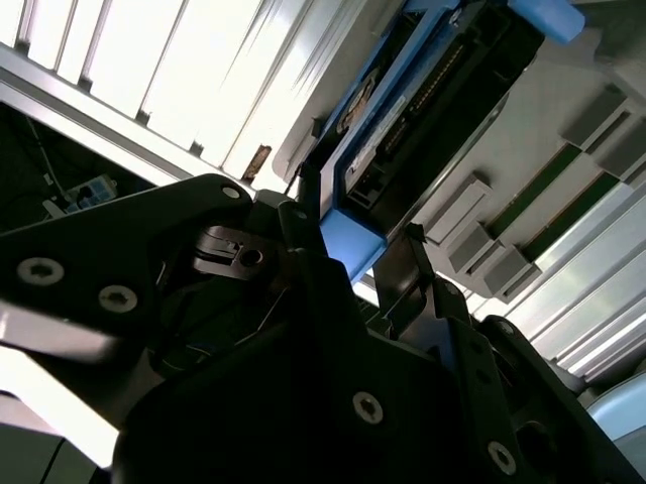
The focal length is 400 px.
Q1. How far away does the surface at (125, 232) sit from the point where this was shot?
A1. 7.8 cm

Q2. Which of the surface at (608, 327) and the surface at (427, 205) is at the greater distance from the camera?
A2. The surface at (608, 327)

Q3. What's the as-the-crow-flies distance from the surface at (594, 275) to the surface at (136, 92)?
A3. 36.4 cm

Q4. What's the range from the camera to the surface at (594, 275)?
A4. 31.5 cm

